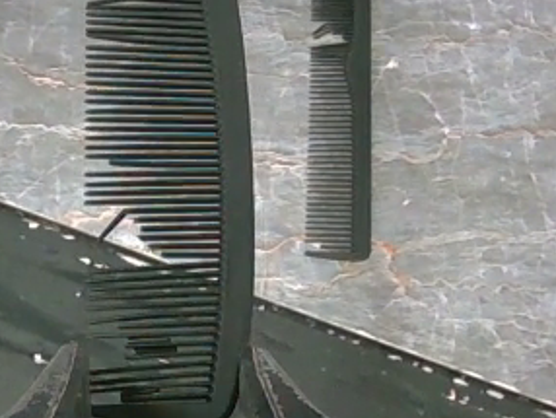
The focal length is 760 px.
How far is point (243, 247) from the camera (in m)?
0.15
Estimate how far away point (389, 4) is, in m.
0.36
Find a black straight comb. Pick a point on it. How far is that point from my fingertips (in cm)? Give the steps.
Where the fingertips would meet: pixel (169, 368), depth ≈ 14.9 cm
Black straight comb: pixel (168, 123), depth ≈ 16.1 cm
Forward = object depth − fingertip depth = 16.1 − 14.9 = 1.2 cm
Right of the fingertips ≈ 0.0 cm
Down from the fingertips ≈ -5.0 cm
Straight-line distance = √(forward² + right² + down²) = √(1.2² + 0.0² + (-5.0)²) = 5.1 cm
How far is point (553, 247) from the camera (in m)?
0.33
